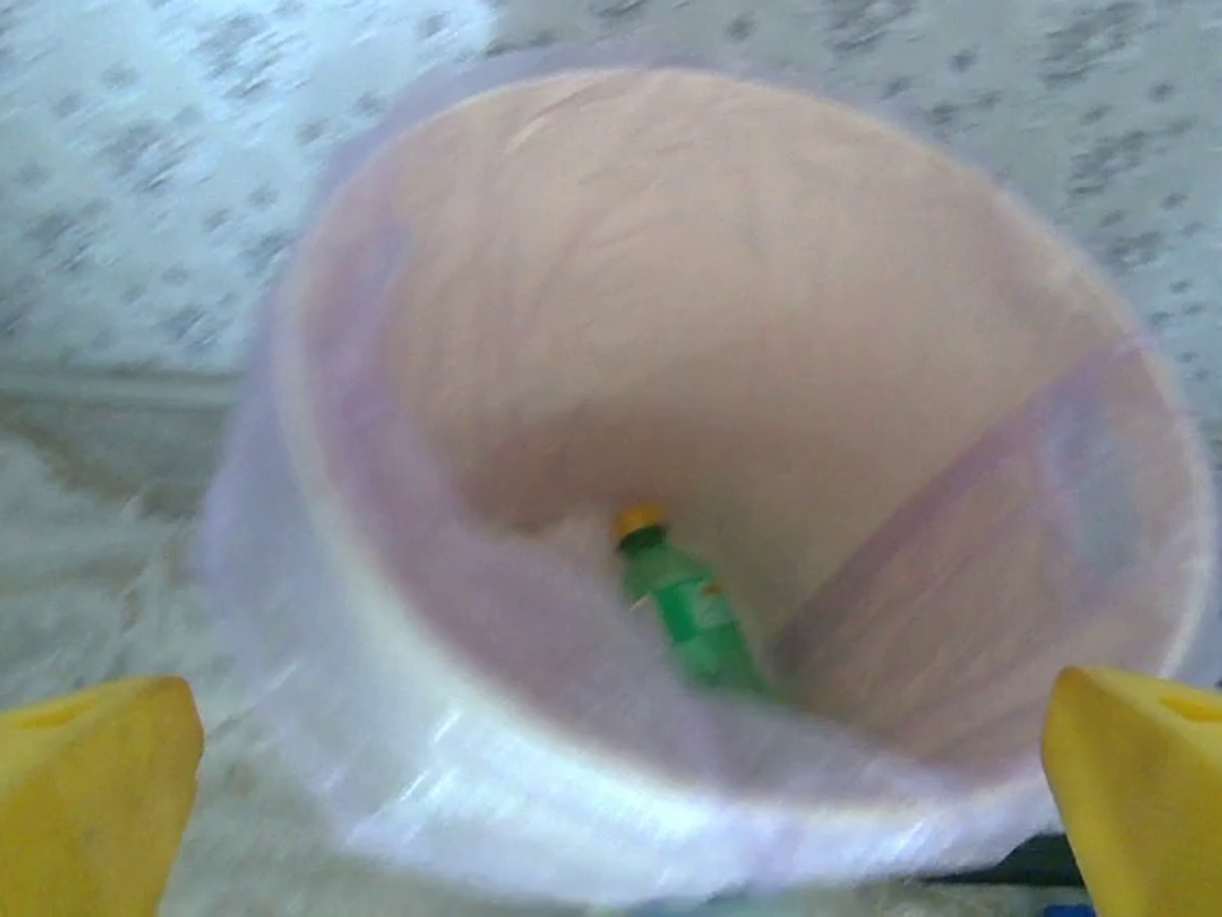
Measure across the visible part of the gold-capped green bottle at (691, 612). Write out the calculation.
Physical span ~ 12.7 cm
Edges: (617, 518), (756, 695)
Apparent span = sqrt((756 - 617)**2 + (695 - 518)**2) = 225 px
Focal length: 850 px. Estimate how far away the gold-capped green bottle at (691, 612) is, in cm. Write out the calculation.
Depth = focal length * physical span / apparent span = 850 * 12.7 / 225 = 48.0 cm
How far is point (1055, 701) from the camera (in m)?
0.091
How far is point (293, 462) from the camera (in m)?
0.187
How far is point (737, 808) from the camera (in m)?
0.155
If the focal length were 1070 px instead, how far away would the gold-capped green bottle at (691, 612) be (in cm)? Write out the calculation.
Depth = focal length * physical span / apparent span = 1070 * 12.7 / 225 = 60.4 cm
